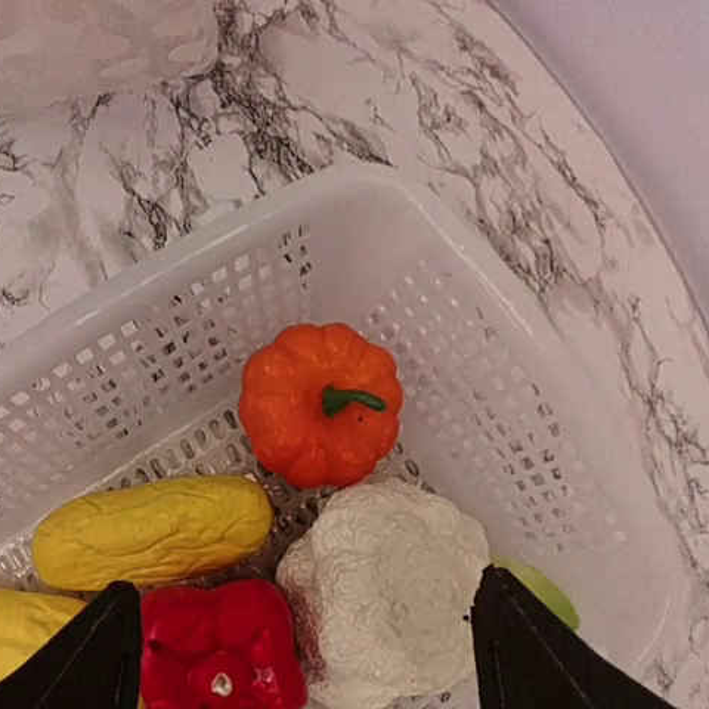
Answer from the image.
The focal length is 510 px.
Operator: If the camera stays put, does the red pepper at (219, 643) need to go right or left to end up horizontally centred?
Robot: Right.
Operator: Quick question: the basket at (114, 395) or the cauliflower at (380, 579), which is farther from the gripper's fingertips?
Robot: The basket.
Operator: The red pepper at (219, 643) remains still. In the picture, must the basket at (114, 395) travel down or up to get to it?
Robot: Down.
Operator: Hey, if I nudge the gripper 8.2cm forward, are the fingertips going to end up past the red pepper at (219, 643)? Yes or no?
Robot: Yes.
